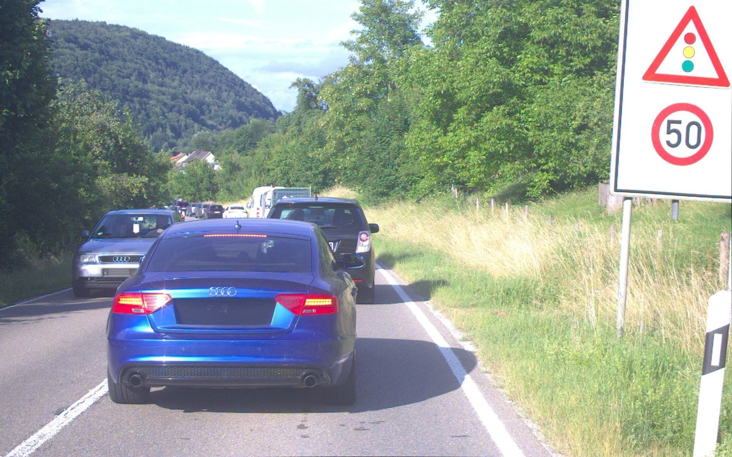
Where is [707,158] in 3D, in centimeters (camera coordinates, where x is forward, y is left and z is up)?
(1182, -311, 59)

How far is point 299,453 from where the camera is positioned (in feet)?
26.2

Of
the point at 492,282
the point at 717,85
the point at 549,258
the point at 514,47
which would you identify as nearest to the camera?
the point at 717,85

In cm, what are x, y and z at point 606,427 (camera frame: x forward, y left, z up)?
(832, -155, -129)

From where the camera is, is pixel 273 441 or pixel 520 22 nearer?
pixel 273 441

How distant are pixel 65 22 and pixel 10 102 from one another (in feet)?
7.53

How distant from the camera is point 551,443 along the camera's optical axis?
334 inches

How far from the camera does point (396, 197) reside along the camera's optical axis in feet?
248

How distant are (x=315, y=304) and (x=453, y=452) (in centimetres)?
145

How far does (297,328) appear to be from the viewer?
8.80 m

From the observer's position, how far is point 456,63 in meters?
48.2

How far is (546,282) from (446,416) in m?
10.9

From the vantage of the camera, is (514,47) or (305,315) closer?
(305,315)

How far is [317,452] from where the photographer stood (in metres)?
8.01

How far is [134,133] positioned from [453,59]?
12471mm

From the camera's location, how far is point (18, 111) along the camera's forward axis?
21259mm

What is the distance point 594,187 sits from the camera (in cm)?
5105

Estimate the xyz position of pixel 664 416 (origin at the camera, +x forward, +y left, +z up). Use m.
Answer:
(8.41, -1.93, -1.23)

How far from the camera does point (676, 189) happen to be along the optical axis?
466 inches

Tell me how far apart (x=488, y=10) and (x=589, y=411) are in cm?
4267

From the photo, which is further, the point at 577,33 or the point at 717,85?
the point at 577,33

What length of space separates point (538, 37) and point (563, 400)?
134ft

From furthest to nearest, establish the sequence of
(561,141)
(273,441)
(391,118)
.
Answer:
(391,118)
(561,141)
(273,441)
